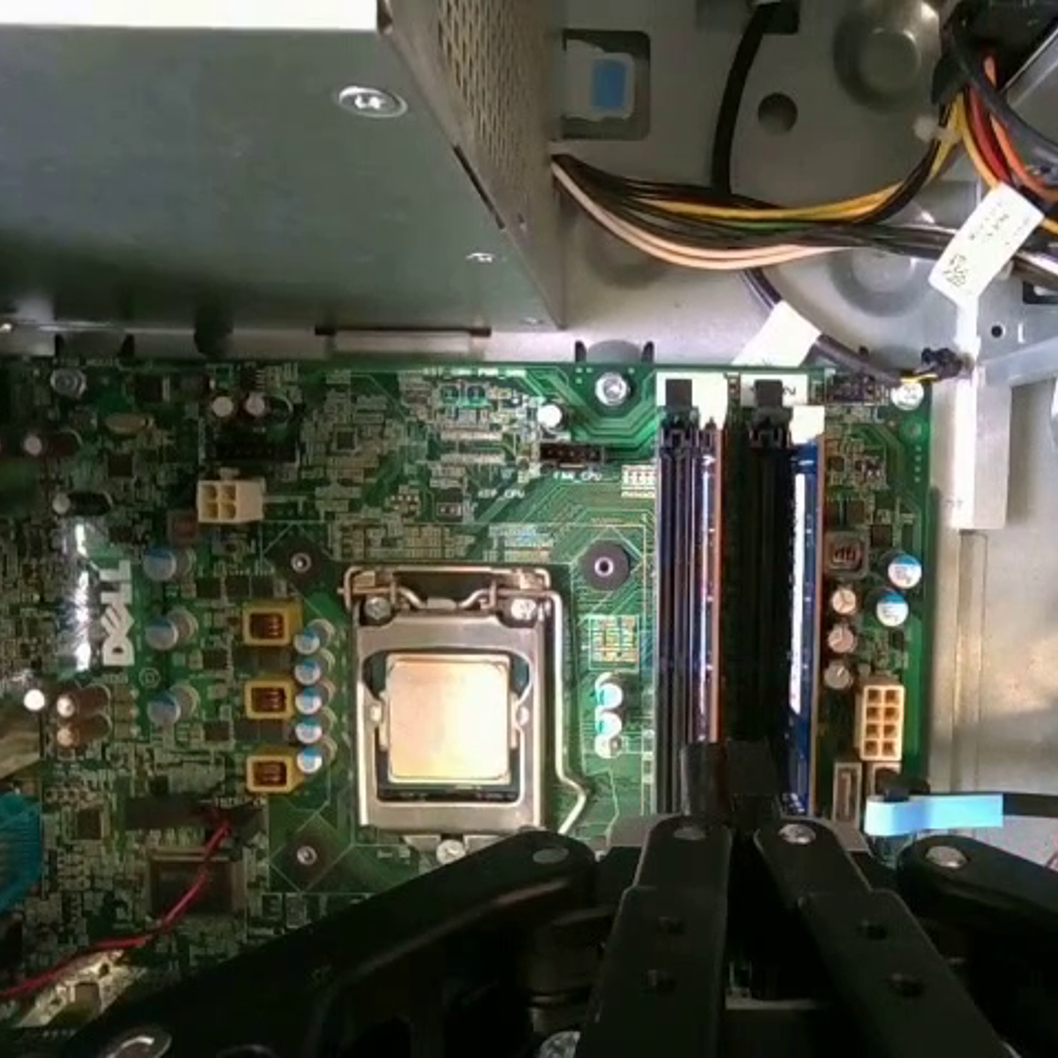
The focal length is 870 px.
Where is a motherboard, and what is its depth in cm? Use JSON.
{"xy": [311, 629], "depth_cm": 20.9}
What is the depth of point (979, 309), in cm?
21.7
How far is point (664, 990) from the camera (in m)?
0.08
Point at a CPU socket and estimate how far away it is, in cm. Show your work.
Location: (459, 644)
Endpoints: (452, 567), (452, 834)
Span in the image = 834 - 567 = 267 px
Real span ≈ 6.7 cm
Depth = focal length * real span / span in the image = 870 * 6.7 / 267 = 21.8 cm
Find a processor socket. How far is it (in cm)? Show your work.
Location: (444, 737)
Endpoints: (446, 655), (446, 783)
Span in the image = 783 - 655 = 128 px
Real span ≈ 3.2 cm
Depth = focal length * real span / span in the image = 870 * 3.2 / 128 = 21.8 cm
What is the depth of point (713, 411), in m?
0.20
